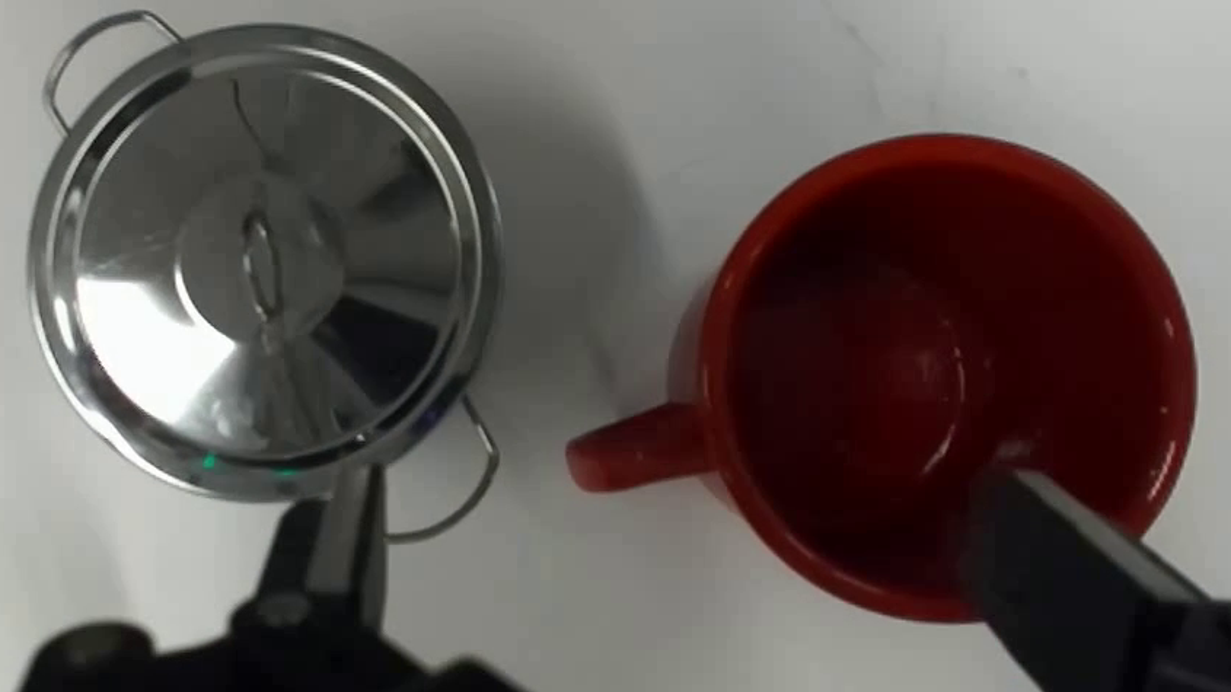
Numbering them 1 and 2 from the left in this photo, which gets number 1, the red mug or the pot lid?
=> the pot lid
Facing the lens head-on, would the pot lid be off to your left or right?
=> right
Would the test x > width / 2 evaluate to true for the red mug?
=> yes
